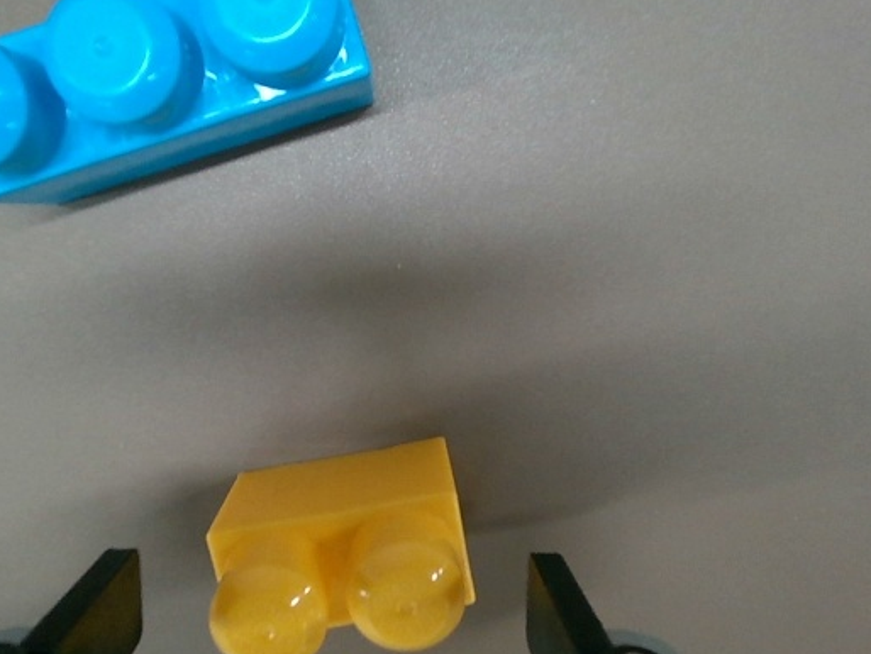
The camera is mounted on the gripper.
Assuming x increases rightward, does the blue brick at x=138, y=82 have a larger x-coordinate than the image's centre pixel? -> no
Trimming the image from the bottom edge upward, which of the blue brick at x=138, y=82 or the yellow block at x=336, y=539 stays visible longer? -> the blue brick
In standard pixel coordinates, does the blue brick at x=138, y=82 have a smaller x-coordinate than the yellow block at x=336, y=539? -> yes
